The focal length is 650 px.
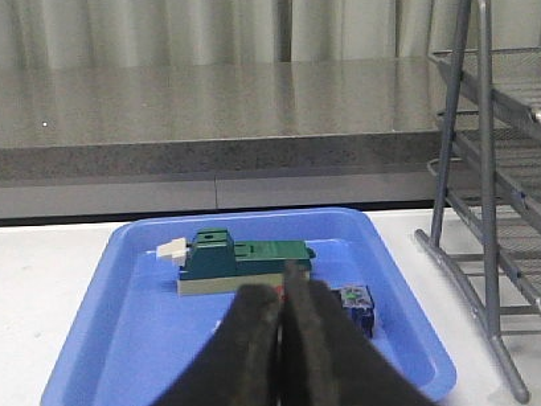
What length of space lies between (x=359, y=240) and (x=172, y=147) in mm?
240

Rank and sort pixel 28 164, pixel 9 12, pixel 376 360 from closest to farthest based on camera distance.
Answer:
pixel 376 360, pixel 28 164, pixel 9 12

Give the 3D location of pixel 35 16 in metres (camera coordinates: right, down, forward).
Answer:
(-0.458, -0.363, 1.261)

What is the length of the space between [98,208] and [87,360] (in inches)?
12.76

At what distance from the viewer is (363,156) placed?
29.25 inches

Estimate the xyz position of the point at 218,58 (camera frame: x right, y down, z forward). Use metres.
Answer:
(-0.103, -0.287, 1.282)

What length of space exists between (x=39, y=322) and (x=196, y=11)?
82.5 cm

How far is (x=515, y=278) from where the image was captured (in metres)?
0.442

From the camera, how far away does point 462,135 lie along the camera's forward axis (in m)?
0.556

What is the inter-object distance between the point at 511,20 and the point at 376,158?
0.725 meters

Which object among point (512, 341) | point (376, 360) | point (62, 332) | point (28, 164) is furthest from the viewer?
point (28, 164)

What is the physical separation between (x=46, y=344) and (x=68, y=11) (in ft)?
2.960

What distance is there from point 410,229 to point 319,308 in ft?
2.023

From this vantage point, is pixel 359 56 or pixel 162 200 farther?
pixel 359 56

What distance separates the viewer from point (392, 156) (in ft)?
2.440

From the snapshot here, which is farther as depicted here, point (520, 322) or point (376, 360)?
point (520, 322)

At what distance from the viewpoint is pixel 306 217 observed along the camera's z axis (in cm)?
67.9

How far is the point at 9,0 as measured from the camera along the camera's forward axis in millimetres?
1260

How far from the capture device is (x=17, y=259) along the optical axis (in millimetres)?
673

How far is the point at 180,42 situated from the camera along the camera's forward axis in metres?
1.279

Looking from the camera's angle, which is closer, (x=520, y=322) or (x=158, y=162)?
(x=520, y=322)

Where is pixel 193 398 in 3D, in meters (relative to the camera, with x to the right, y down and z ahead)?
(-0.009, 0.024, 0.080)

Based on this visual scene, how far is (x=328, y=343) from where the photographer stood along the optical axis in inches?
3.66
